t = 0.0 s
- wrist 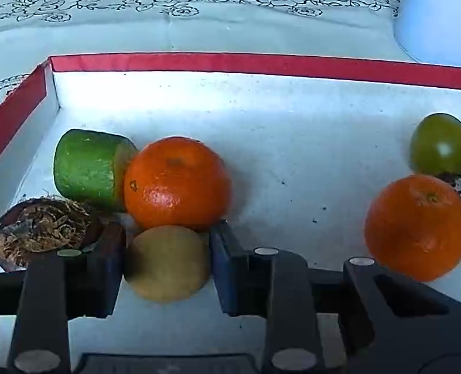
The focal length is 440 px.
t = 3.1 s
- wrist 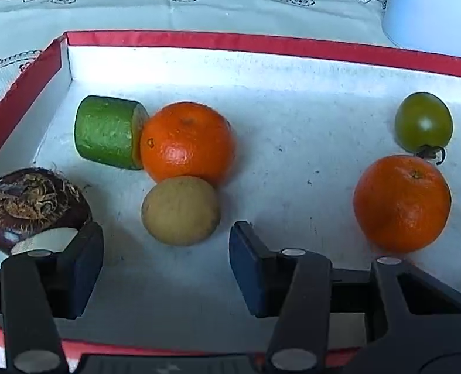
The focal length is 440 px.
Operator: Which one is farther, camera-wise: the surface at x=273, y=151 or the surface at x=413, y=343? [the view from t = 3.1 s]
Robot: The surface at x=273, y=151.
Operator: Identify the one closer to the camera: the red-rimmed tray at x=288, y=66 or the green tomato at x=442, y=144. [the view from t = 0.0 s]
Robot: The green tomato.
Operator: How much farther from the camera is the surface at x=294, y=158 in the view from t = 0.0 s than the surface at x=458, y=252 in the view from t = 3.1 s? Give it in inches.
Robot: 1.4 in.
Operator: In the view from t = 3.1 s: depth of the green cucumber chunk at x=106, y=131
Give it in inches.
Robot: 7.5 in.
